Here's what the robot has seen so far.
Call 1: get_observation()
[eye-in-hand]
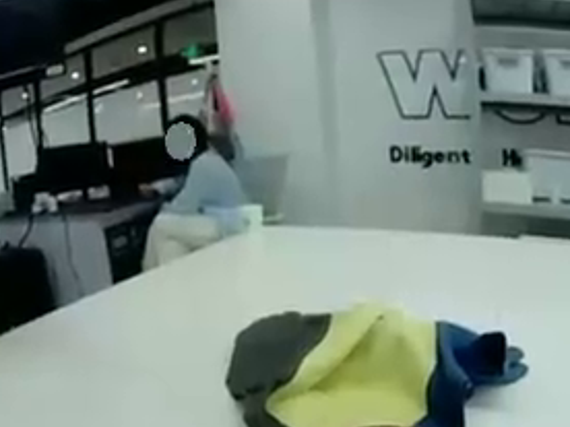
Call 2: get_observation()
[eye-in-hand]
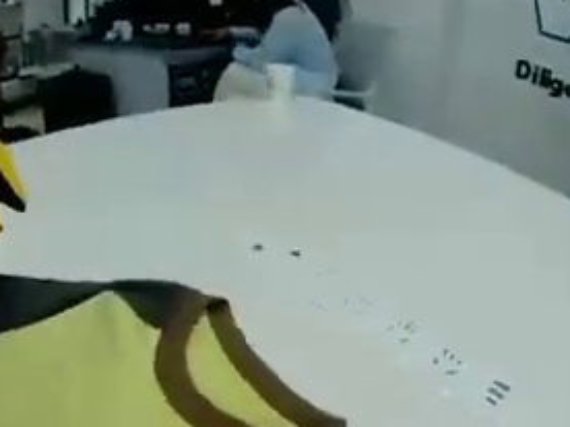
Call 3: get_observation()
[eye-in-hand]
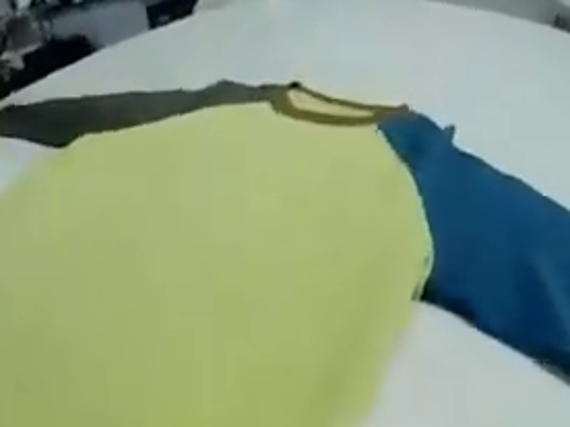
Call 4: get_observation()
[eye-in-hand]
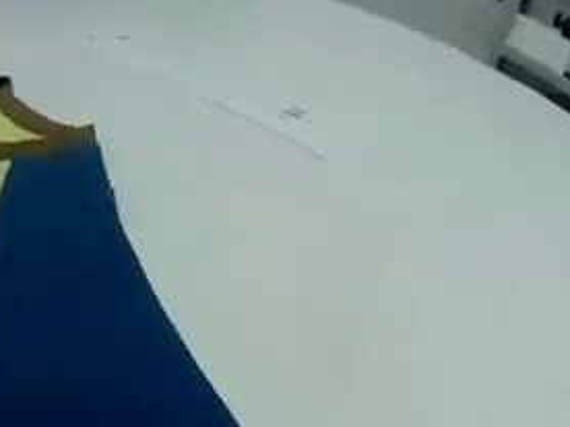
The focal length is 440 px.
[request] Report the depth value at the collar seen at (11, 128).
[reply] 0.22 metres.
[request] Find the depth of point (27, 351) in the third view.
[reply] 0.20 metres.
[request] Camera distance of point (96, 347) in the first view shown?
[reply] 0.55 metres.
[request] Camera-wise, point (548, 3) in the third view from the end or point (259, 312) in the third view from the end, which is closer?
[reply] Point (259, 312) in the third view from the end.
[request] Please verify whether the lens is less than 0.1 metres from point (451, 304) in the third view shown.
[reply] No.
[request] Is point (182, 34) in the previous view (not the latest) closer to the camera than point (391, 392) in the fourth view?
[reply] No.
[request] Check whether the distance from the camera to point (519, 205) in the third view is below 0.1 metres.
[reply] No.
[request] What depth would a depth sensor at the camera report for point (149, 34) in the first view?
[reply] 3.99 metres.
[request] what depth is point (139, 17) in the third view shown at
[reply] 2.11 metres.
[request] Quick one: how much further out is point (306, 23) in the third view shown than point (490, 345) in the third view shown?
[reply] 0.55 metres.
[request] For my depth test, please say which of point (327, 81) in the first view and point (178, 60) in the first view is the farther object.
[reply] Point (178, 60) in the first view.
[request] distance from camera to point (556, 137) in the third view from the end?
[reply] 2.03 metres.
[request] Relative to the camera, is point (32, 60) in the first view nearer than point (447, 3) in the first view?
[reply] Yes.
